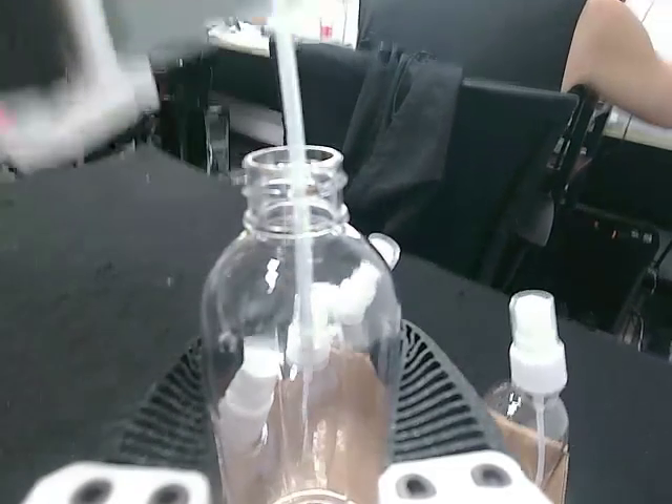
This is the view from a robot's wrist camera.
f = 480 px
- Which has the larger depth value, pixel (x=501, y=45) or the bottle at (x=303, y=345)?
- pixel (x=501, y=45)
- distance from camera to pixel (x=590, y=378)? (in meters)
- 0.368 m
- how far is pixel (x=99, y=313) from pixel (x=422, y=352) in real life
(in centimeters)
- 33.5 cm
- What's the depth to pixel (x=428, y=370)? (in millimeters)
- 103 mm
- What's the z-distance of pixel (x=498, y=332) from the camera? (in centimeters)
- 40.1 cm
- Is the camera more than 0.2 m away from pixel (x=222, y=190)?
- yes
